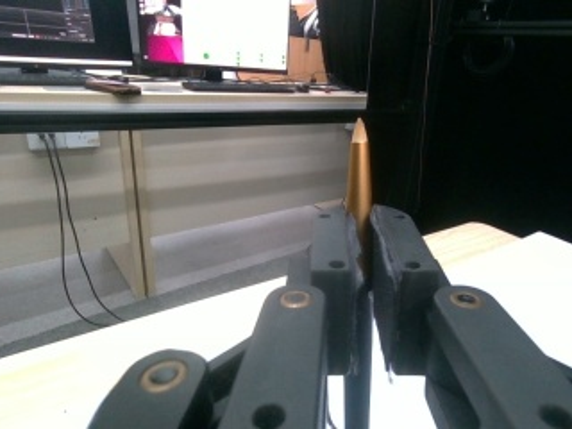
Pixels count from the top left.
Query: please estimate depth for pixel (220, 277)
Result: Roughly 1.71 meters.
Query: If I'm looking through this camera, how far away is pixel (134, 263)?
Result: Roughly 1.44 meters.
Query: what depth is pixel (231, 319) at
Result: Roughly 0.37 meters.
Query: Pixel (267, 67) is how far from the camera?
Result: Roughly 1.74 meters.
